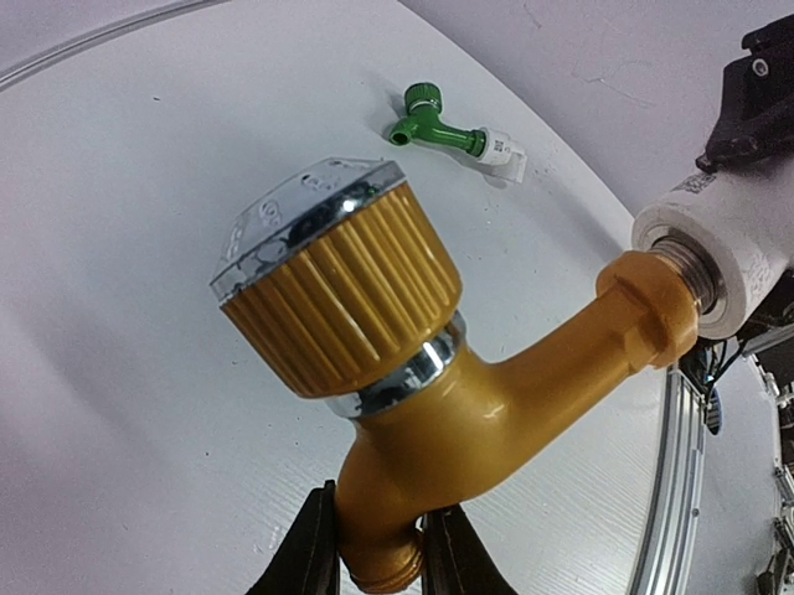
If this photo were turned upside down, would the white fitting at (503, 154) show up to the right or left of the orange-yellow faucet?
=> left
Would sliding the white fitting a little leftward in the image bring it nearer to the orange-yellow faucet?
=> yes
